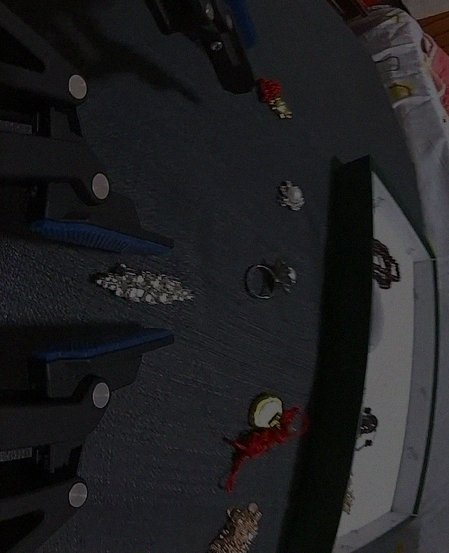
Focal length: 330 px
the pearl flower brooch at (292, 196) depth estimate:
21 cm
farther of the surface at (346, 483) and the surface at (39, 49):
the surface at (346, 483)
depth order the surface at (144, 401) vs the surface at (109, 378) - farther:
the surface at (144, 401)
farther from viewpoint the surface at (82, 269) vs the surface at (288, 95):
the surface at (288, 95)
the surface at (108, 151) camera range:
14 cm
